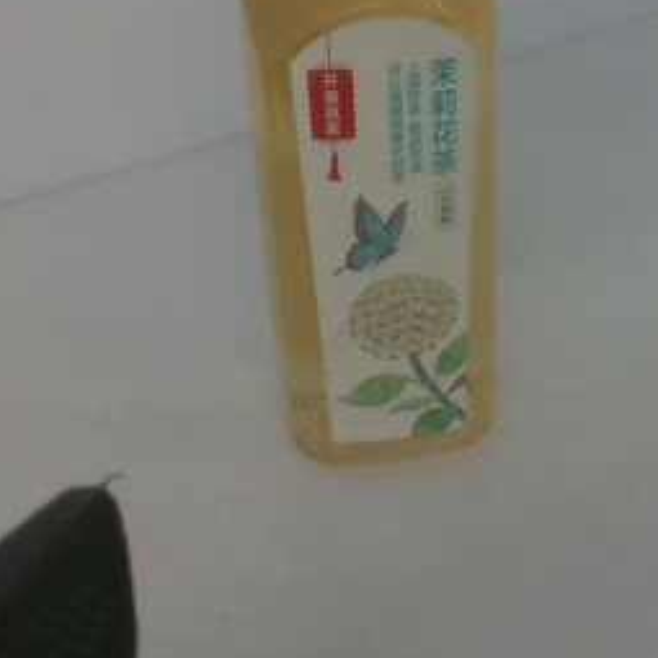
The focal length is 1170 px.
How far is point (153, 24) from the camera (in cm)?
49.1
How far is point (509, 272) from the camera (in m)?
0.416
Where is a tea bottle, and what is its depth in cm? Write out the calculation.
Location: (370, 189)
Endpoints: (257, 134), (495, 127)
Size in the image = √((495 - 257)² + (134 - 127)²) = 238 px
Actual size ≈ 5.7 cm
Depth = focal length × actual size / size in the image = 1170 × 5.7 / 238 = 28.0 cm
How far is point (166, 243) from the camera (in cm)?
43.8
